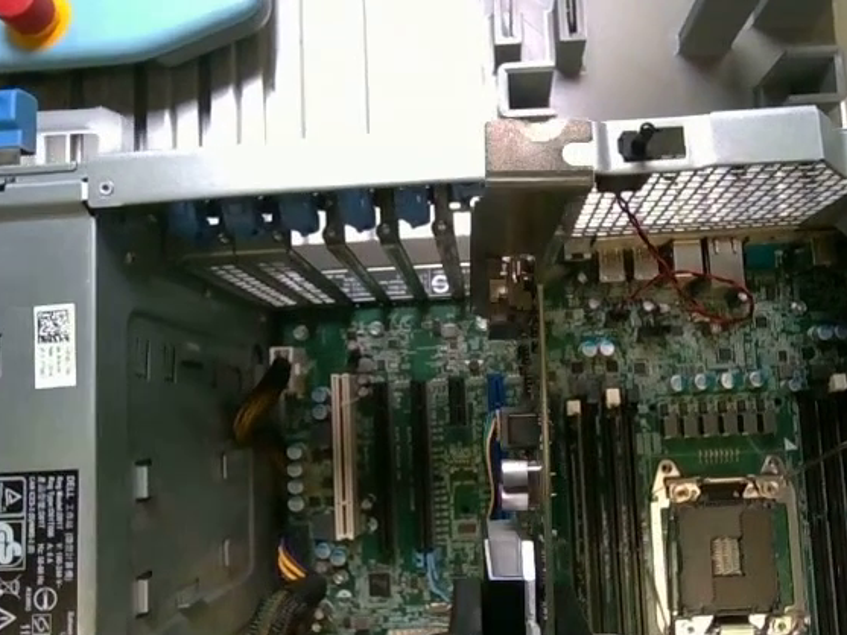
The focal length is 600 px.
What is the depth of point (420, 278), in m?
0.284
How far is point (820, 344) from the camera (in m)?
0.318
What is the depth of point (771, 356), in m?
0.320
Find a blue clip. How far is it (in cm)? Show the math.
Location: (8, 125)
Endpoints: (7, 148), (10, 91)
Size in the image = sqrt((10 - 7)^2 + (148 - 91)^2) = 57 px
True size ≈ 1.9 cm
Distance from the camera = focal length * true size / size in the image = 600 * 1.9 / 57 = 20.0 cm
